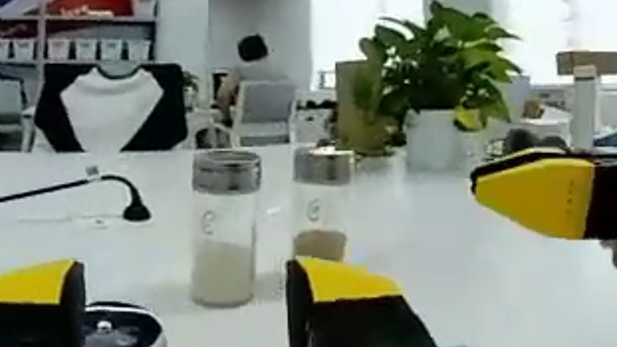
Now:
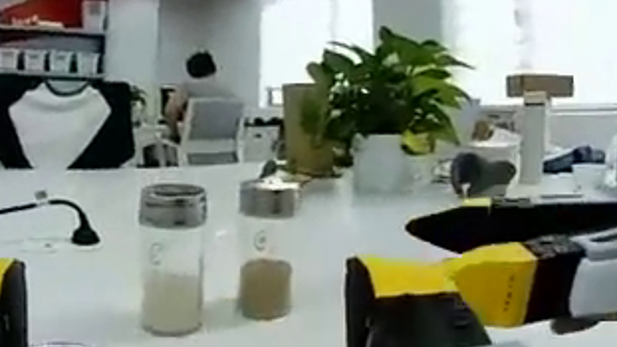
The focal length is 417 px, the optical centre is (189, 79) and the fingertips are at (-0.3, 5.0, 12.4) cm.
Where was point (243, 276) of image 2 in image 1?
[295, 247]
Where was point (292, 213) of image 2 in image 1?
[348, 179]
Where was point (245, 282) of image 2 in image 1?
[297, 253]
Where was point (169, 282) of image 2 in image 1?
[221, 252]
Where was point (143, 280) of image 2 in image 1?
[194, 250]
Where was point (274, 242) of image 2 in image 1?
[328, 212]
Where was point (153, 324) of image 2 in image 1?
[204, 295]
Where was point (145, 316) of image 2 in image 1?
[196, 287]
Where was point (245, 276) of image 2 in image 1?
[297, 247]
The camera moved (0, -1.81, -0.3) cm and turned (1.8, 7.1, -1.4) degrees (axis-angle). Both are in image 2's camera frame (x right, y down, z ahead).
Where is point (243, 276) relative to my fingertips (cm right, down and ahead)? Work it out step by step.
In image 1: (295, 247)
Lens distortion: too large to triangulate
Estimated depth ≈ 33.5 cm
Right of the camera ≈ 4.7 cm
Down from the camera ≈ 17.3 cm
Offset = (right, down, depth) − fingertips = (4.7, 17.3, 33.5) − (-0.3, 5.0, 12.4) = (5.0, 12.3, 21.1) cm
If I closed now, would that point be between the fingertips? no
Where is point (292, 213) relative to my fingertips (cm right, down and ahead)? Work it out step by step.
In image 1: (348, 179)
Lens distortion: large, but it has little effect on this depth
With the camera's turn undone = (348, 179) rotated by (-1.8, -7.1, 1.4) degrees = (290, 192)
Parallax in y = 192 − 213 = -21 px
Pixels from centre = 192 − 79 = 113 px
Depth = (focal length × move down − pixels from centre × move ahead) ÷ parallax = (417 × (-1.81) − 113 × (-0.3)) ÷ (-21) = (-754.77 − (-33.9)) ÷ (-21) = -720.87 ÷ (-21) = 34.3 cm
Right of the camera ≈ 9.0 cm
Down from the camera ≈ 11.7 cm
Offset = (right, down, depth) − fingertips = (9.0, 11.7, 34.3) − (-0.3, 5.0, 12.4) = (9.3, 6.7, 21.9) cm
If I closed now, would that point be between the fingertips? no
